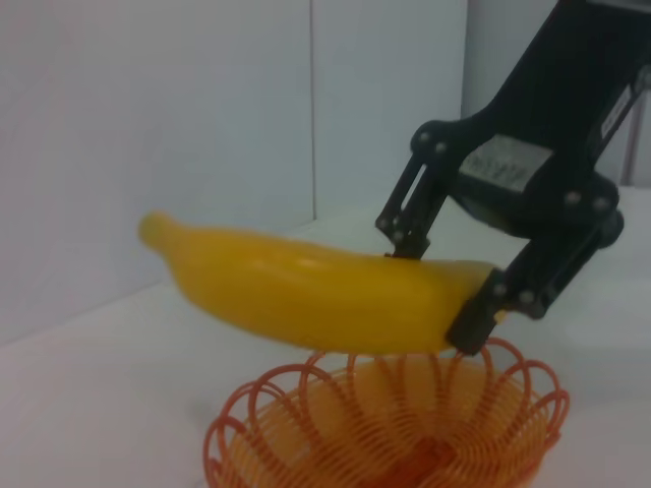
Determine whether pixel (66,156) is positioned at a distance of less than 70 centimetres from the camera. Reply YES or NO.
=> YES
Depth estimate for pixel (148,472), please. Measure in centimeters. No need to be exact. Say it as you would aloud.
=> Thirty-one centimetres
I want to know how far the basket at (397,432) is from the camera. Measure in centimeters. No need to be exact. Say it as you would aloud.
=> Thirty-one centimetres
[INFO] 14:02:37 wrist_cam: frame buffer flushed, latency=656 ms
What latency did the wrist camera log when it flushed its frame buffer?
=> 656 ms
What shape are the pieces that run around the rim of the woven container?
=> Rounded loops
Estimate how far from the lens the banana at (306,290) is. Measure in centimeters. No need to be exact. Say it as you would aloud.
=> Twenty-one centimetres
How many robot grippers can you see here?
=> There is one gripper in view.
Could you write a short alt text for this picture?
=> A black gripper holds a yellow banana above an orange woven basket on a white surface.
